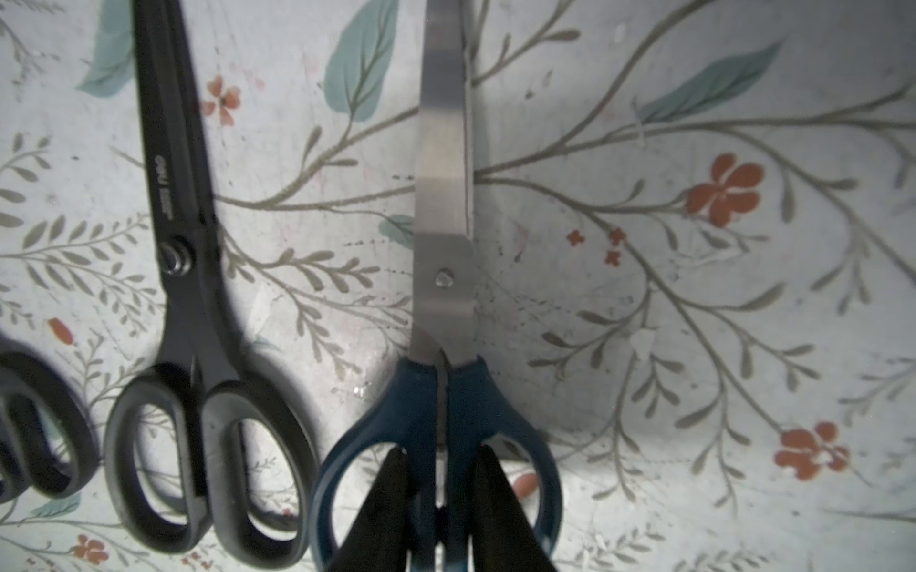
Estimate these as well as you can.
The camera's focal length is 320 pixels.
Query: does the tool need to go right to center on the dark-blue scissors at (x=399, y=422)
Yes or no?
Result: no
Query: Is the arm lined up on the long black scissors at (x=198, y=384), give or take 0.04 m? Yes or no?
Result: no
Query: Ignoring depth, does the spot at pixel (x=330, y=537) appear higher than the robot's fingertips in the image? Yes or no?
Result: no
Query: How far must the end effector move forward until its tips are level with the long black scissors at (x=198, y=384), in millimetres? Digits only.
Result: 14
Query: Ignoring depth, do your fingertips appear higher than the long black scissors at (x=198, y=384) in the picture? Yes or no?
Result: no
